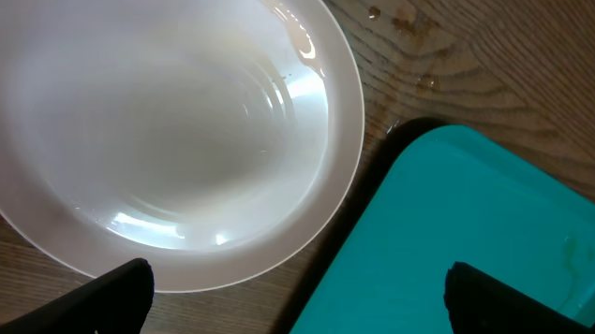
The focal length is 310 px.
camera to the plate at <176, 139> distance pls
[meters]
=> 0.179m.
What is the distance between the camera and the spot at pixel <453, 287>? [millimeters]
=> 91mm.
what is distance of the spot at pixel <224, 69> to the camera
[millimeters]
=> 172mm.
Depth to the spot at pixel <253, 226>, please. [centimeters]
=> 20.8cm.
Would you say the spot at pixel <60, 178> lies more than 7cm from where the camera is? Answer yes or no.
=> Yes.
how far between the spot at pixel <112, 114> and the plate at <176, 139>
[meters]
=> 0.035m.
